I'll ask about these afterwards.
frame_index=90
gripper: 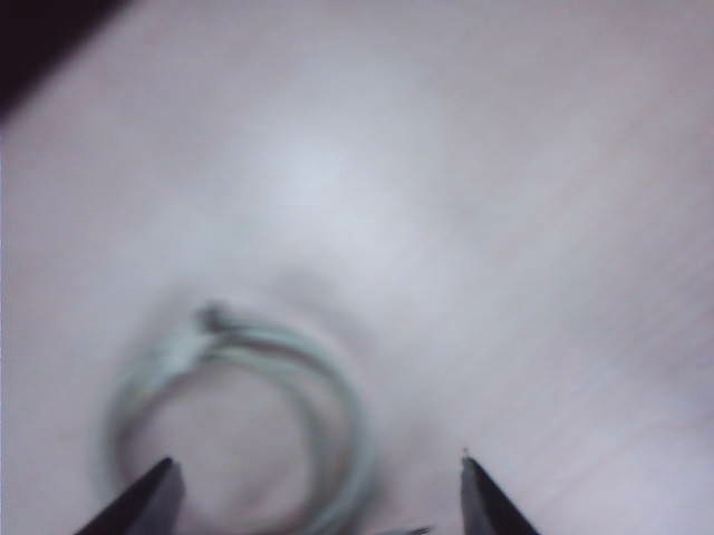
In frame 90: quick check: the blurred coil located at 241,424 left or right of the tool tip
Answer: left
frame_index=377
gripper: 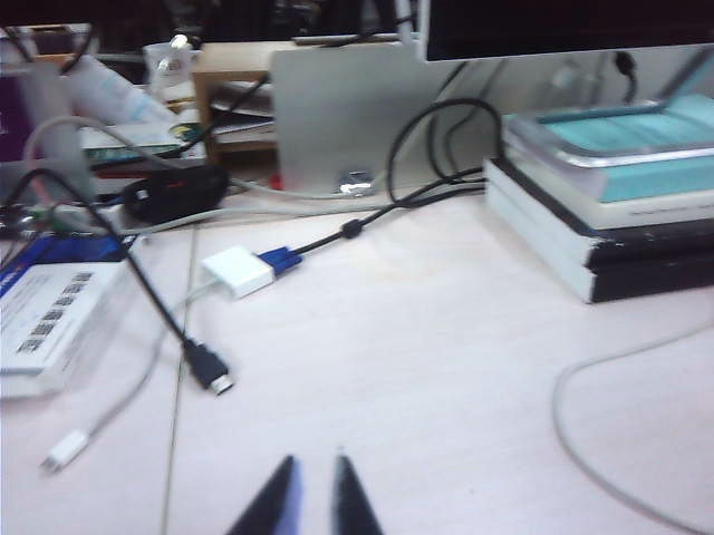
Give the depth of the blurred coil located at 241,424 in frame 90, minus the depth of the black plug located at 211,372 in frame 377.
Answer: -20cm
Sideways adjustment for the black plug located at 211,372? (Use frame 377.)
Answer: 10cm to the left
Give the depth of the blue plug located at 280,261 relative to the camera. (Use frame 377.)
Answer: 46cm
